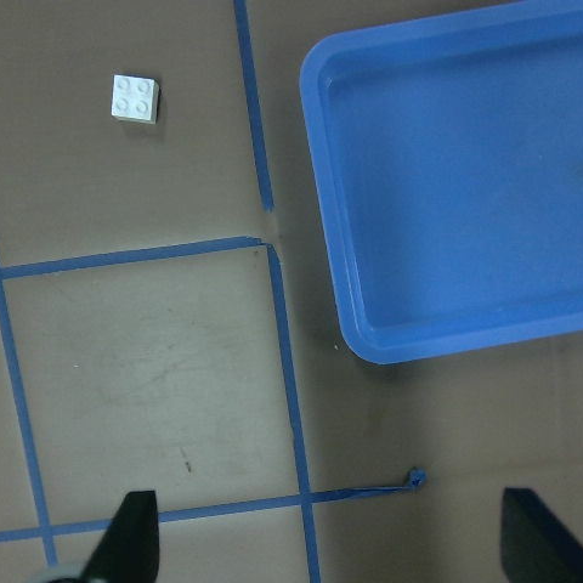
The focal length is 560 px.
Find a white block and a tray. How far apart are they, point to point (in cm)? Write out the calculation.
White block: pixel (135, 94), depth: about 45.1 cm
Tray: pixel (492, 142), depth: about 47.9 cm
Offset across the image: about 29.7 cm
Depth offset = 47.9 - 45.1 = 2.8 cm
Distance = sqrt(offset across the image^2 + depth offset^2) = sqrt(29.7^2 + 2.8^2) = 29.8 cm
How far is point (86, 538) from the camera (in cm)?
51.9
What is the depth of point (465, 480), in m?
0.520
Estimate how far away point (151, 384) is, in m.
0.501
